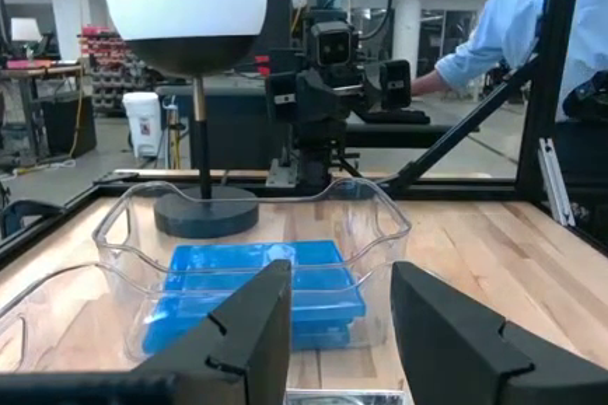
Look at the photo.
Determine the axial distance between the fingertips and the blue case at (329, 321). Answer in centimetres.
18.8 cm
